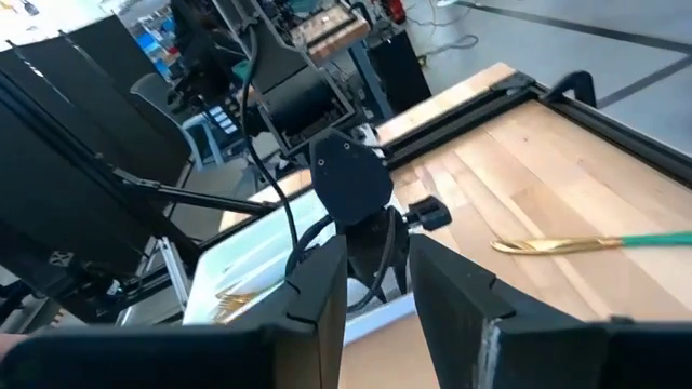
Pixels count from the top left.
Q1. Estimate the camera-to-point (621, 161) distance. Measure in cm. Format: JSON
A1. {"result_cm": 44}

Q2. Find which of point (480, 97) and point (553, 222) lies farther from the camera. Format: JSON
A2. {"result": "point (480, 97)"}

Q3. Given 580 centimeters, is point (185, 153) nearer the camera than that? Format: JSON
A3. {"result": true}

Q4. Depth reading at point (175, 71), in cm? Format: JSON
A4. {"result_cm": 194}

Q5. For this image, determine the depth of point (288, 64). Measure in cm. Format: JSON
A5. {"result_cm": 35}

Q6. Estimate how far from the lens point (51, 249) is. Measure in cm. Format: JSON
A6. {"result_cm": 75}

